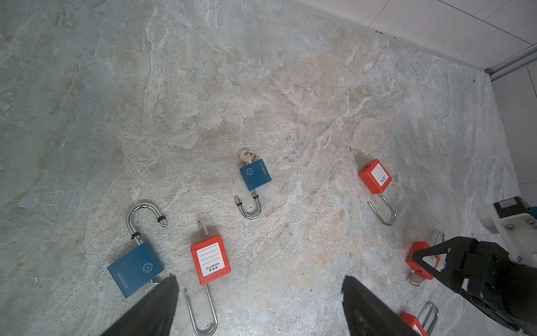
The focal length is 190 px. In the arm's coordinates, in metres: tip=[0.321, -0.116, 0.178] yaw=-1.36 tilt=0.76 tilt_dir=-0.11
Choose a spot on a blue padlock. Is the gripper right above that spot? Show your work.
Blue padlock: at (255, 174)
Going straight down, the gripper lands at: (223, 253)
Gap right in the picture ≈ 0.043 m
Gap up in the picture ≈ 0.098 m
Picture right, in the arm's axes = (cos(yaw), sin(yaw)) = (cos(-1.36), sin(-1.36)) = (0.209, -0.978)
Picture up, in the arm's axes = (-sin(yaw), cos(yaw)) = (0.978, 0.209)
Move = gap right · picture right + gap up · picture up = 0.043 · (0.209, -0.978) + 0.098 · (0.978, 0.209) = (0.105, -0.022) m
Target = tip + move = (0.321, -0.116) + (0.105, -0.022) = (0.426, -0.138) m
Length of the move = √(0.105² + (-0.022)²) = 0.107 m
Lined up (within 0.02 m)? 0.107 ≥ 0.02, so no
